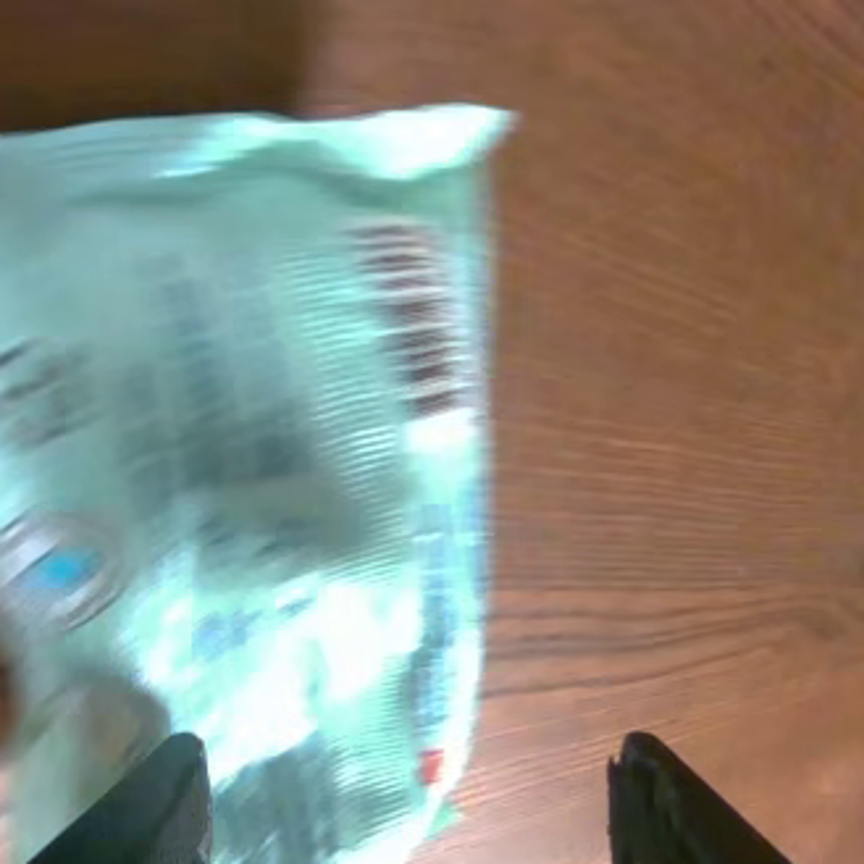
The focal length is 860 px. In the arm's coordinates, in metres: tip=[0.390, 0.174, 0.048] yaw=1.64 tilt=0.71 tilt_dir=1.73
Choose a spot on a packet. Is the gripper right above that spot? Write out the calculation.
Packet: pixel (135, 316)
Going straight down, the gripper lands at: (226, 642)
Gap right in the picture ≈ -0.006 m
Gap up in the picture ≈ 0.046 m
Picture right, in the arm's axes = (cos(yaw), sin(yaw)) = (cos(1.64), sin(1.64)) = (-0.069, 0.998)
Picture up, in the arm's axes = (-sin(yaw), cos(yaw)) = (-0.998, -0.069)
Move = gap right · picture right + gap up · picture up = -0.006 · (-0.069, 0.998) + 0.046 · (-0.998, -0.069) = (-0.045, -0.009) m
New position = tip + move = (0.390, 0.174) + (-0.045, -0.009) = (0.345, 0.165) m
Distance to move = √((-0.045)² + (-0.009)²) = 0.046 m
Lined up (within 0.02 m)? 0.046 ≥ 0.02, so no
